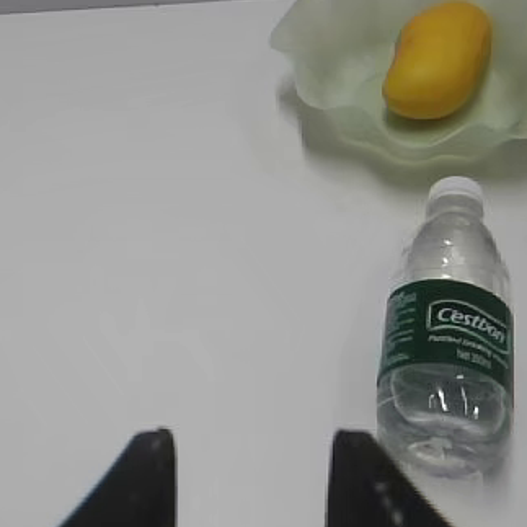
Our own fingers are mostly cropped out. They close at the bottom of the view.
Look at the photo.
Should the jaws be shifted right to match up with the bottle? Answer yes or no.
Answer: Yes
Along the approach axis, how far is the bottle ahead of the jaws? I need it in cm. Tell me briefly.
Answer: The bottle: 21.2 centimetres.
